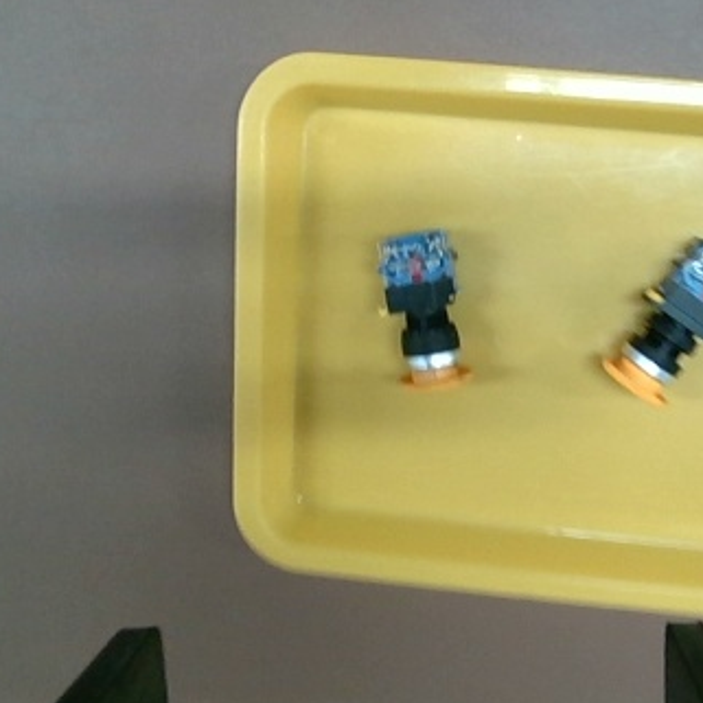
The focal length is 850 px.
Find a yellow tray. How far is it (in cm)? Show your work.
Location: (533, 482)
Edge pixels: (564, 599), (606, 75)
Size in the image = sqrt((606 - 564)**2 + (599 - 75)**2) = 526 px
True size ~ 26.4 cm
Depth = focal length * true size / size in the image = 850 * 26.4 / 526 = 42.7 cm
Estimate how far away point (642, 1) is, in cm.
40.0
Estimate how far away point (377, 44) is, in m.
0.414
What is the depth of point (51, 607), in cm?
50.2
